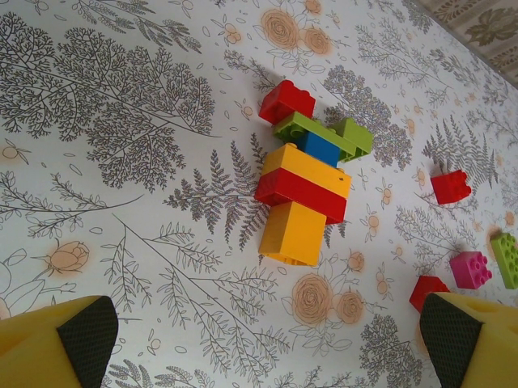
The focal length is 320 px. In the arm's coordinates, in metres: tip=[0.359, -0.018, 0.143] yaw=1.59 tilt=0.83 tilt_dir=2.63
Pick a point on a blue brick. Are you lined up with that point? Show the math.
Blue brick: pixel (310, 143)
Spot straight below the gripper: (171, 288)
Error right in the image ~ 0.090 m
Error up in the image ~ 0.104 m
Image right, in the arm's axes = (cos(yaw), sin(yaw)) = (cos(1.59), sin(1.59)) = (-0.019, 1.000)
Image up, in the arm's axes = (-sin(yaw), cos(yaw)) = (-1.000, -0.019)
Move = error right * image right + error up * image up = 0.090 * (-0.019, 1.000) + 0.104 * (-1.000, -0.019) = (-0.106, 0.088) m
Target = tip + move = (0.359, -0.018) + (-0.106, 0.088) = (0.253, 0.070) m
Distance to move = sqrt((-0.106)**2 + 0.088**2) = 0.138 m
Lined up (within 0.02 m)? 0.138 >= 0.02, so no
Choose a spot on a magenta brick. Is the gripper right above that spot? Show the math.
Magenta brick: pixel (470, 270)
Spot straight below the gripper: (171, 288)
Error right in the image ~ 0.304 m
Error up in the image ~ 0.007 m
Image right, in the arm's axes = (cos(yaw), sin(yaw)) = (cos(1.59), sin(1.59)) = (-0.019, 1.000)
Image up, in the arm's axes = (-sin(yaw), cos(yaw)) = (-1.000, -0.019)
Move = error right * image right + error up * image up = 0.304 * (-0.019, 1.000) + 0.007 * (-1.000, -0.019) = (-0.013, 0.304) m
Target = tip + move = (0.359, -0.018) + (-0.013, 0.304) = (0.346, 0.286) m
Distance to move = sqrt((-0.013)**2 + 0.304**2) = 0.304 m
Lined up (within 0.02 m)? 0.304 >= 0.02, so no
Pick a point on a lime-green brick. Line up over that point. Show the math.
Lime-green brick: pixel (506, 254)
Spot straight below the gripper: (171, 288)
Error right in the image ~ 0.404 m
Error up in the image ~ 0.026 m
Image right, in the arm's axes = (cos(yaw), sin(yaw)) = (cos(1.59), sin(1.59)) = (-0.019, 1.000)
Image up, in the arm's axes = (-sin(yaw), cos(yaw)) = (-1.000, -0.019)
Move = error right * image right + error up * image up = 0.404 * (-0.019, 1.000) + 0.026 * (-1.000, -0.019) = (-0.034, 0.404) m
Target = tip + move = (0.359, -0.018) + (-0.034, 0.404) = (0.325, 0.386) m
Distance to move = sqrt((-0.034)**2 + 0.404**2) = 0.405 m
Already lined up (within 0.02 m)? 0.405 >= 0.02, so no
